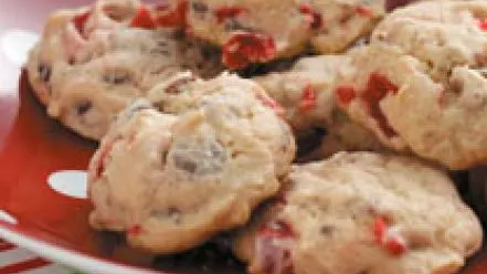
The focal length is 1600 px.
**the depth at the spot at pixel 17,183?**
About 17 inches from the camera.

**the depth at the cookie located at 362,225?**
About 15 inches from the camera.

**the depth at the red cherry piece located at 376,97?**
About 16 inches from the camera.

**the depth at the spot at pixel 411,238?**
About 15 inches from the camera.

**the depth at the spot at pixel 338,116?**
About 17 inches from the camera.

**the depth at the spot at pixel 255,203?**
About 15 inches from the camera.

